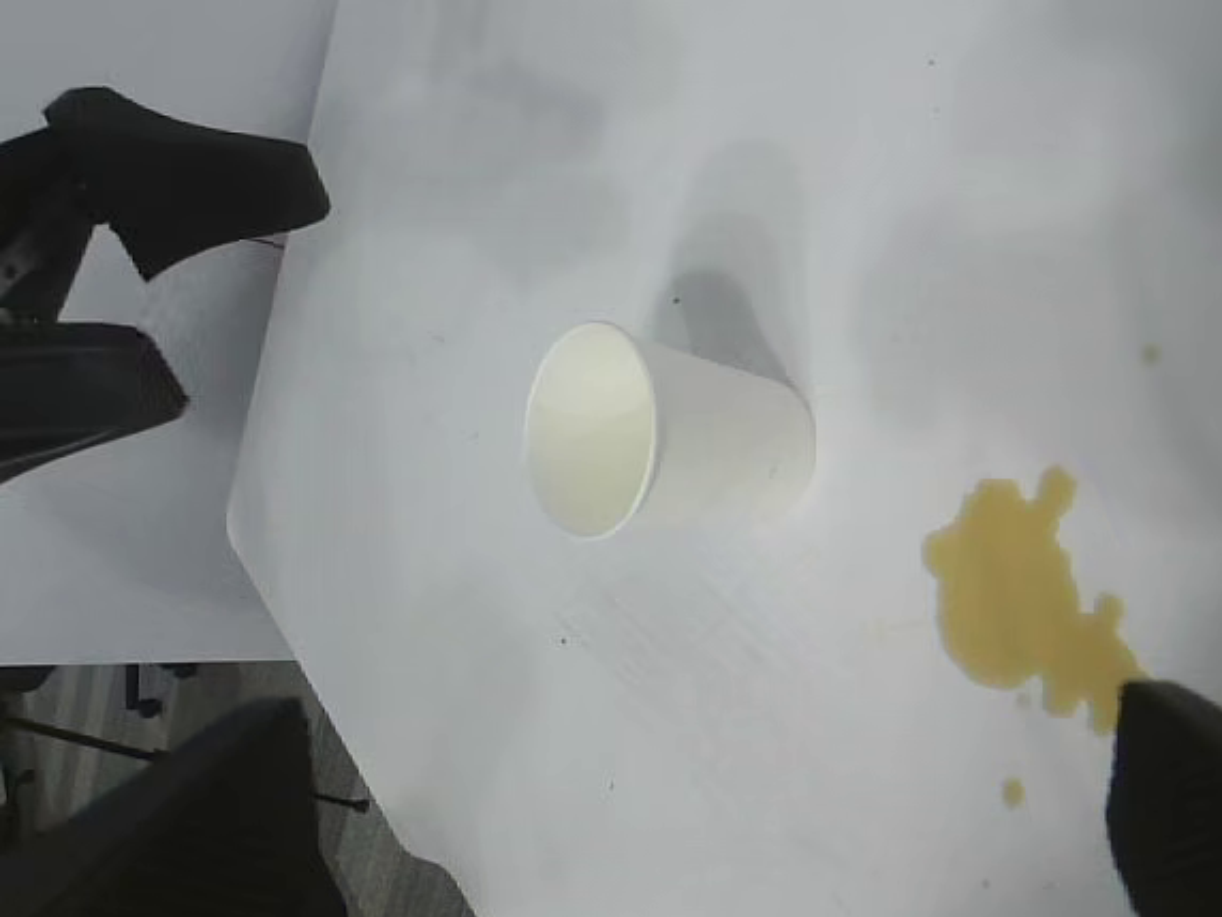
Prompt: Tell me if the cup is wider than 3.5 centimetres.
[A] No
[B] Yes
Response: B

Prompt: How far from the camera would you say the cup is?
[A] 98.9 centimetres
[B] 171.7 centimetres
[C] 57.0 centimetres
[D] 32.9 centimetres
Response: D

